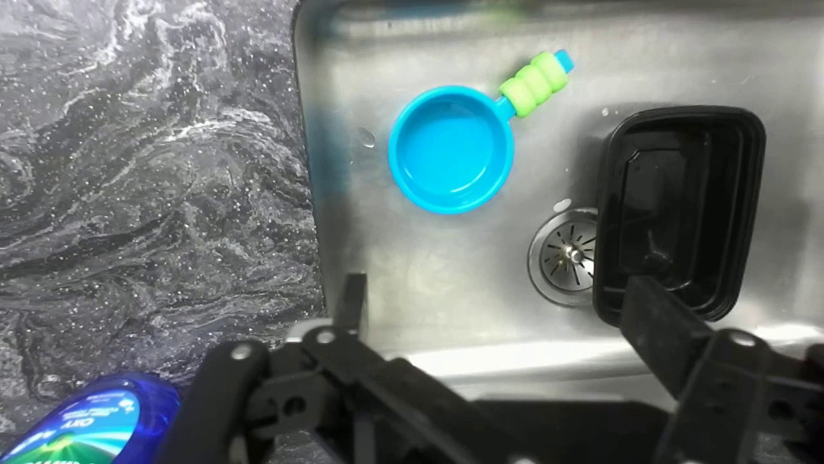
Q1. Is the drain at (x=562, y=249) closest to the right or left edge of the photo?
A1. right

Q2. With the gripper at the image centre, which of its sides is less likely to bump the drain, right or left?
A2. left

